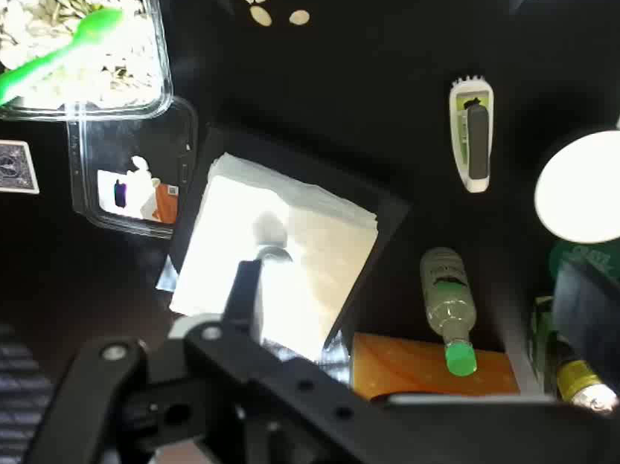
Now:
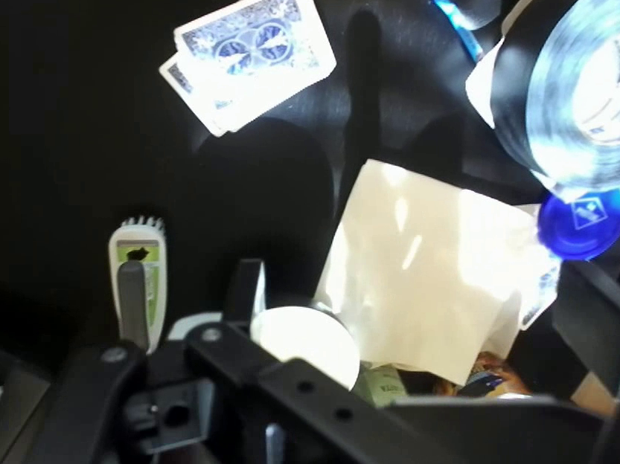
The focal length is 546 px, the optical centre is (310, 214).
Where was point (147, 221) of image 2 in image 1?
[473, 79]
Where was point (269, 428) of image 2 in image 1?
on the gripper
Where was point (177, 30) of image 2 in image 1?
out of view
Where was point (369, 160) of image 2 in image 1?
out of view
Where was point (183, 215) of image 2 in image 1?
[501, 71]
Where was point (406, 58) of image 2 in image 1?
out of view
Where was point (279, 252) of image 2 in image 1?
[583, 95]
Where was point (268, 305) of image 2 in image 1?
[588, 131]
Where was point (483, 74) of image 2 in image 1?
out of view
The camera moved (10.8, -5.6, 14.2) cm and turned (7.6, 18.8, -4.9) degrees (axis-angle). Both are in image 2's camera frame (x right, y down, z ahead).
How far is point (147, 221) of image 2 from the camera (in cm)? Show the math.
Same point in image 1: (473, 79)
Lens distortion: small
Without the rotation = (473, 79) rotated by (-7.6, -18.8, 4.9) degrees = (295, 164)
Parallax in x = 295 - 147 = 148 px
Pixels from centre = 295 - 310 = -15 px
Depth = (focal length · move right - pixels from centre · move ahead) / parallax = (546 · 10.8 - (-15) · 14.2) / 148 = (5896.8 - (-213)) / 148 = 6109.8 / 148 = 41.3 cm
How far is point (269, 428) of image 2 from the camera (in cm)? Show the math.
Same point in image 1: it moves with the camera, so can't triangulate
Depth by eye ≈ 9.1 cm
